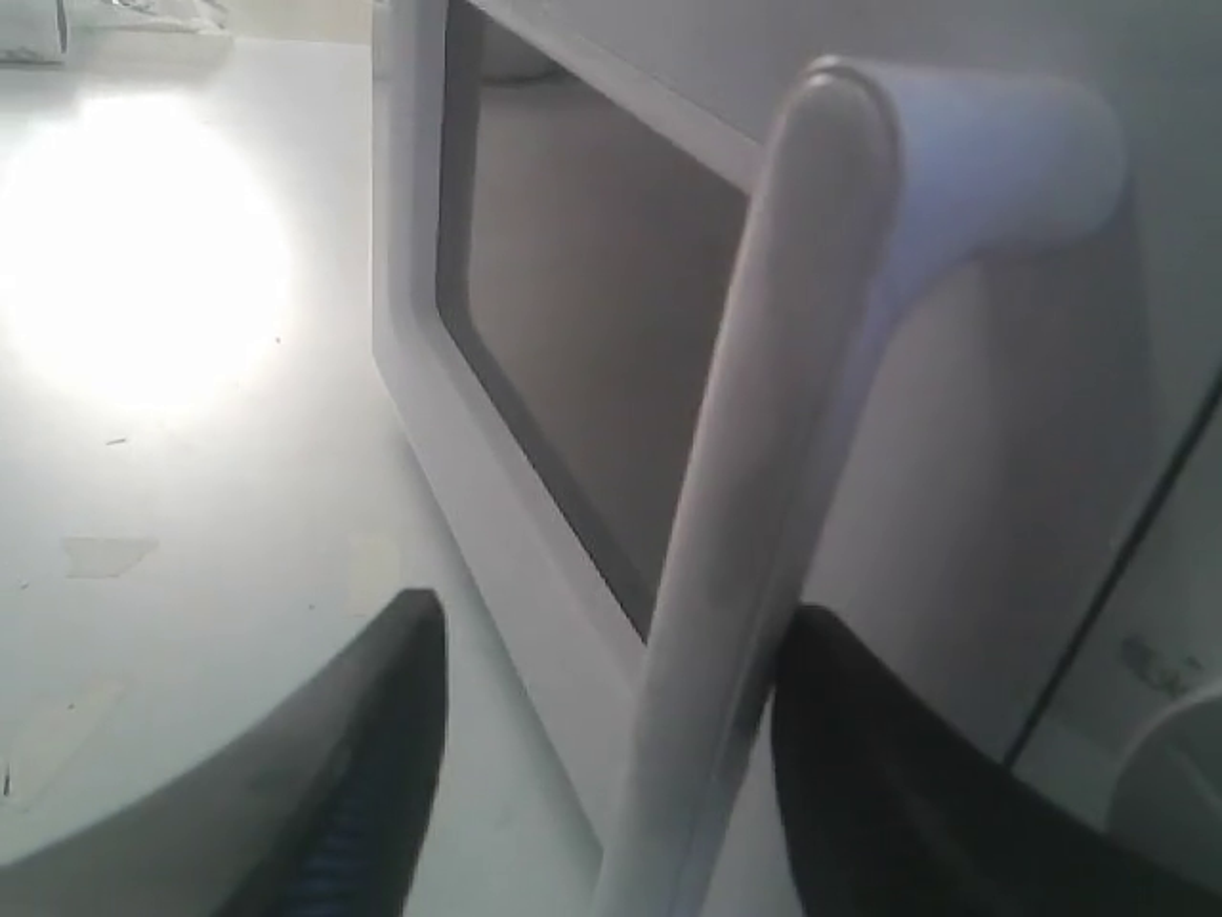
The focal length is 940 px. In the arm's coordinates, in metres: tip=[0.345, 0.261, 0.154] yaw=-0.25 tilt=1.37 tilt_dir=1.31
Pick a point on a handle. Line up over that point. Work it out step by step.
Handle: at (764, 478)
Going straight down, the gripper lands: below the picture
Gap right in the picture ~ 0.014 m
Gap up in the picture ~ -0.001 m
Picture right, in the arm's axes = (cos(yaw), sin(yaw)) = (cos(-0.25), sin(-0.25)) = (0.969, -0.247)
Picture up, in the arm's axes = (-sin(yaw), cos(yaw)) = (0.247, 0.969)
Move = gap right * picture right + gap up * picture up = 0.014 * (0.969, -0.247) + (-0.001) * (0.247, 0.969) = (0.013, -0.004) m
New position = tip + move = (0.345, 0.261) + (0.013, -0.004) = (0.358, 0.257) m
Length of the move = sqrt(0.013**2 + (-0.004)**2) = 0.014 m
Lined up to begin with (within 0.02 m)? 0.014 < 0.02, so yes
